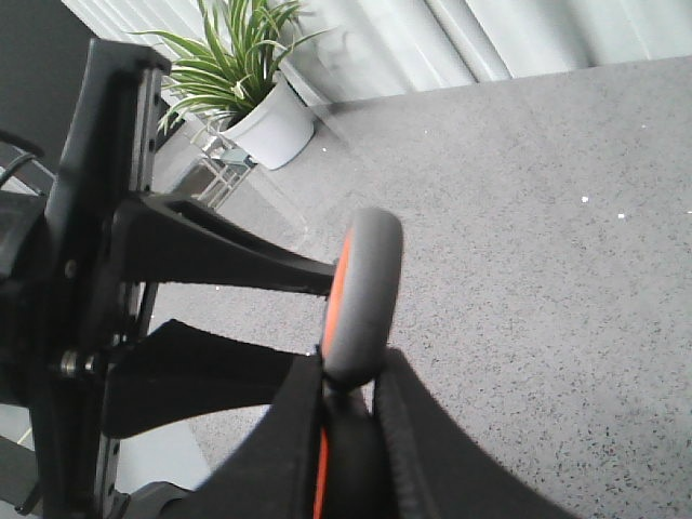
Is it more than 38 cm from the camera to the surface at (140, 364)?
no
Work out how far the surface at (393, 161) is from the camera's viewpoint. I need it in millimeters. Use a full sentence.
In this image, the depth of the surface at (393, 161) is roughly 803 mm.
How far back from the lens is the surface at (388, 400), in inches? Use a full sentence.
From where the picture was taken, the surface at (388, 400) is about 4 in away.
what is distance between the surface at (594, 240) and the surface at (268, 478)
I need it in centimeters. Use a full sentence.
The 3D distance between the surface at (594, 240) and the surface at (268, 478) comes to 45 cm.
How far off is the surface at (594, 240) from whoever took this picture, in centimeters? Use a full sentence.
The z-distance from the camera to the surface at (594, 240) is 46 cm.
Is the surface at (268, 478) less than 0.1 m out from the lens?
yes
